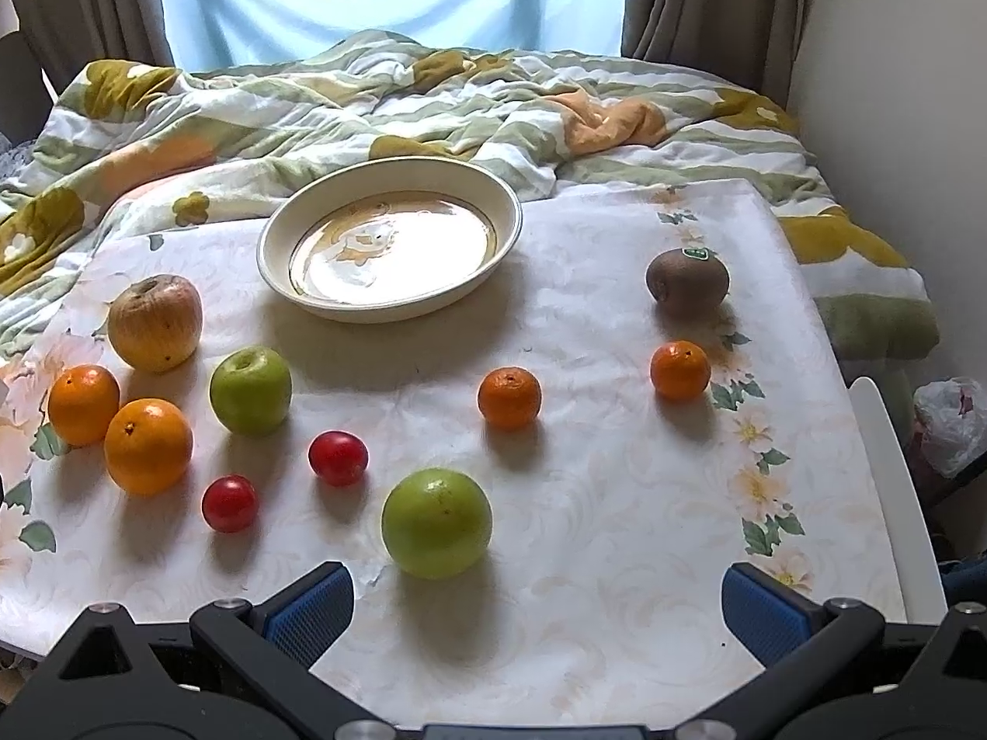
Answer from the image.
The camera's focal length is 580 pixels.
Say the depth of the floral-cloth table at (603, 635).
=> 26.4 cm
Compare the depth of the russet apple at (155, 332) and the cream bowl. Which is farther?
=> the cream bowl
What's the range from the camera to the big green apple at (436, 522)?
=> 25.3 cm
whats closer to the camera the kiwi or the white plastic bag
=> the kiwi
width of the big green apple at (436, 522)?
=> 5.2 cm
